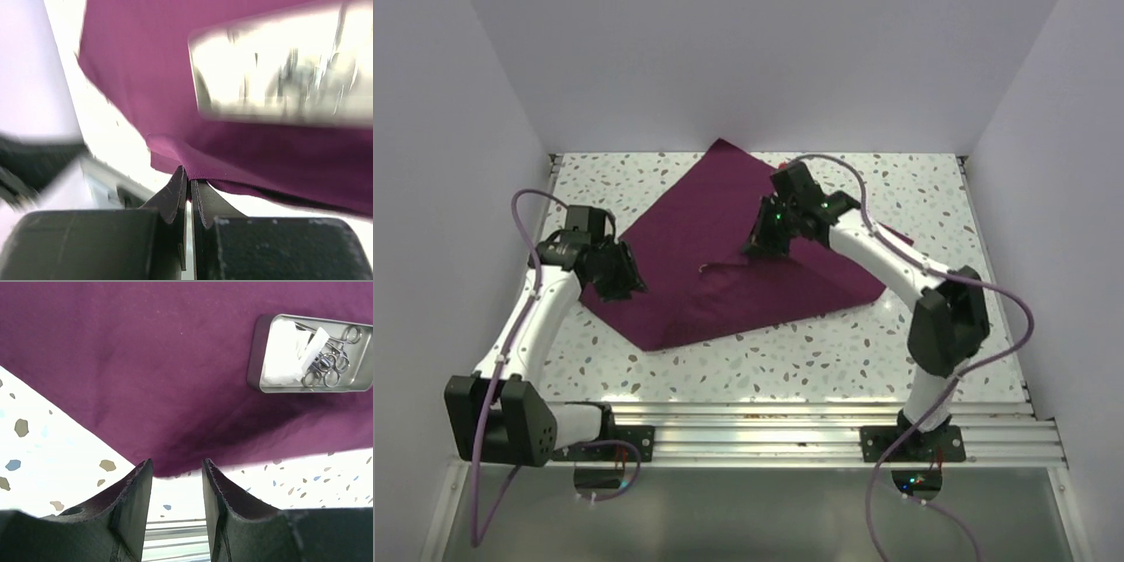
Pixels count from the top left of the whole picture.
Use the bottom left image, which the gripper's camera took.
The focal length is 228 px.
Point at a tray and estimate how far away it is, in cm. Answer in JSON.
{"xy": [254, 364], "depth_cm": 26.9}
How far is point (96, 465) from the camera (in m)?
0.271
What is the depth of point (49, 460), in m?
0.251
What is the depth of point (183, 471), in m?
0.316
